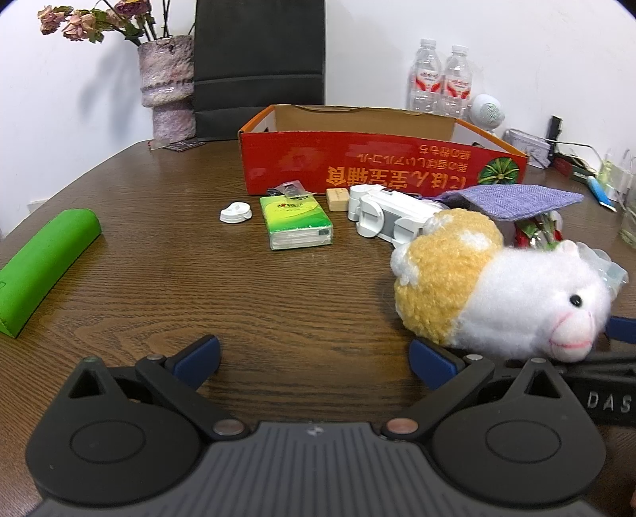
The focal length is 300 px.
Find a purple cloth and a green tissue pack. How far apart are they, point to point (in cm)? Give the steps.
Purple cloth: pixel (500, 201), depth ≈ 19.2 cm
Green tissue pack: pixel (297, 221), depth ≈ 22.4 cm
Offset in the image plane ≈ 15.6 cm
Depth offset = 22.4 - 19.2 = 3.2 cm
Total distance = √(offset in the image plane² + depth offset²) = √(15.6² + 3.2²) = 15.9 cm
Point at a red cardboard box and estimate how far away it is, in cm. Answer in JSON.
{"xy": [325, 148], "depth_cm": 26.8}
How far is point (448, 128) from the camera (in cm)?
44.3
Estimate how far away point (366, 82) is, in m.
0.53
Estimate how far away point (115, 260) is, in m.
0.21
